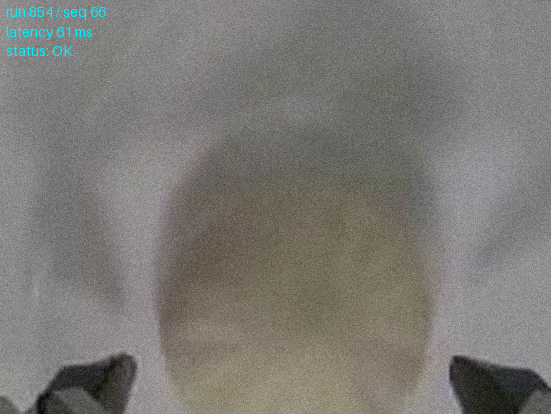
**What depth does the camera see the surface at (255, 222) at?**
251 mm.

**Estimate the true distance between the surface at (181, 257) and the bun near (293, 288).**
Best guess: 35 mm.

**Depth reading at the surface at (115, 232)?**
Its depth is about 247 mm.

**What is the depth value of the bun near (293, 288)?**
Roughly 251 mm from the viewpoint.

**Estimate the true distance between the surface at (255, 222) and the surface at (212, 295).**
Around 26 mm.

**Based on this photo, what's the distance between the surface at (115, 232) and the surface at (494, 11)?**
Just about 133 mm.

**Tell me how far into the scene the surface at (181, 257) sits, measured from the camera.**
About 253 mm from the camera.

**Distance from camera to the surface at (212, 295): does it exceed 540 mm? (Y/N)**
N

